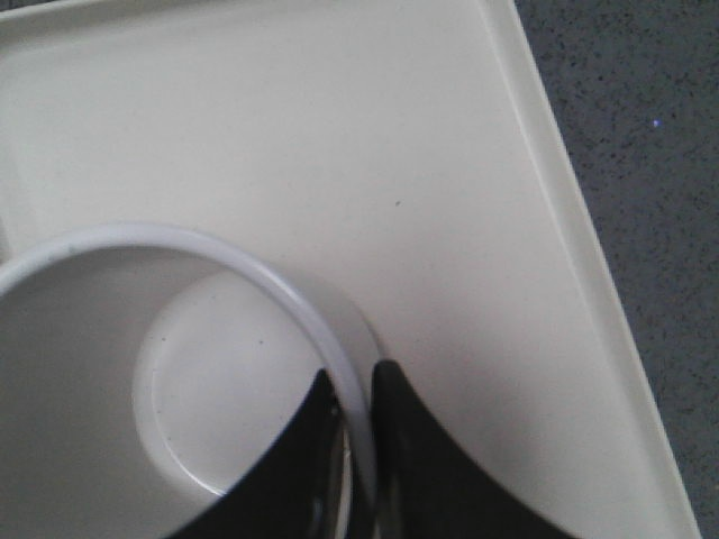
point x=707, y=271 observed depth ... 0.26 m.
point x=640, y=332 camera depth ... 0.25 m.
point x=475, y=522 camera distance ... 0.06 m.
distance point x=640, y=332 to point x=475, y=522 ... 0.22 m.
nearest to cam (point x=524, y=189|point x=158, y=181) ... Point x=158, y=181.
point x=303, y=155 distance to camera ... 0.21 m.
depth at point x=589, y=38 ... 0.25 m.
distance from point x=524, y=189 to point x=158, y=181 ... 0.15 m.
